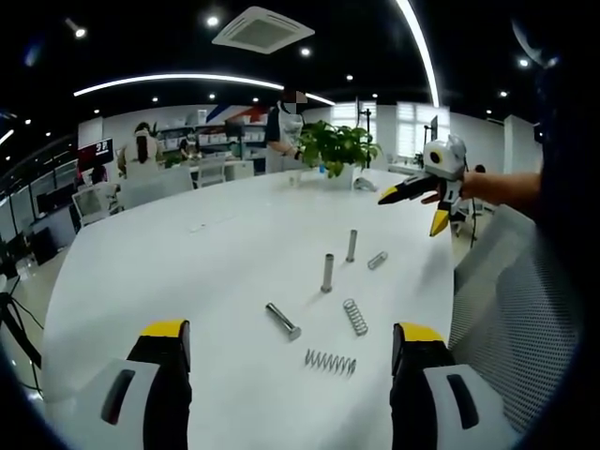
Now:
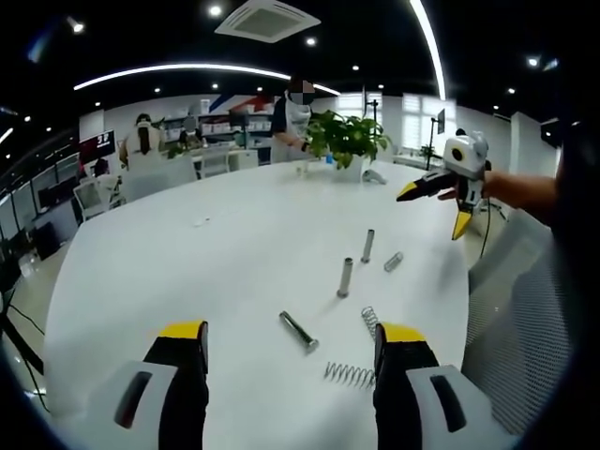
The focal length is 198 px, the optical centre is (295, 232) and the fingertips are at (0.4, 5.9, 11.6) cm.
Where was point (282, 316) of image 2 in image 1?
[268, 307]
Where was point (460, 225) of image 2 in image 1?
[438, 222]
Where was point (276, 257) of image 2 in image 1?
[265, 257]
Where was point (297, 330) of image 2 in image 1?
[281, 319]
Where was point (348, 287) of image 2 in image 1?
[330, 282]
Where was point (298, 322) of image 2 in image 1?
[282, 312]
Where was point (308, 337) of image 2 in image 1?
[291, 325]
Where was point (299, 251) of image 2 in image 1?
[287, 252]
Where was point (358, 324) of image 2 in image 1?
[340, 316]
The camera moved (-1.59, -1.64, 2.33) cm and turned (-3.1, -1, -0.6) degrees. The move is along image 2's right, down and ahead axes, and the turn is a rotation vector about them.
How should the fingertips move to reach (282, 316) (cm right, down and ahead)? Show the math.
Match in image 1: (268, 307)
Lens distortion: small
Corrected for the turn = (268, 307) rotated by (3.1, 1, 0.6) degrees = (271, 295)
Disparity in y = 295 - 316 = -21 px
Pixels from centre = 295 - 232 = 63 px
Depth = (focal length * move down - pixels from centre * move ahead) / disparity = (198 * (-1.64) - 63 * 2.33) / (-21) = (-324.72 - 146.79) / (-21) = -471.51 / (-21) = 22.5 cm
Right of the camera ~ -1.6 cm
Down from the camera ~ 10.2 cm
Offset = (right, down, depth) - fingertips = (-1.6, 10.2, 22.5) - (0.4, 5.9, 11.6) = (-2.0, 4.3, 10.9) cm
Would the fingertips close on that exact spot? no
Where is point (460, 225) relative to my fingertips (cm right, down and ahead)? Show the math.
Match in image 1: (438, 222)
Lens distortion: too large to triangulate
Depth ~ 19.8 cm
Right of the camera ~ 22.3 cm
Down from the camera ~ -1.0 cm
Offset = (right, down, depth) - fingertips = (22.3, -1.0, 19.8) - (0.4, 5.9, 11.6) = (21.9, -6.9, 8.2) cm
Would the fingertips close on that exact spot? no
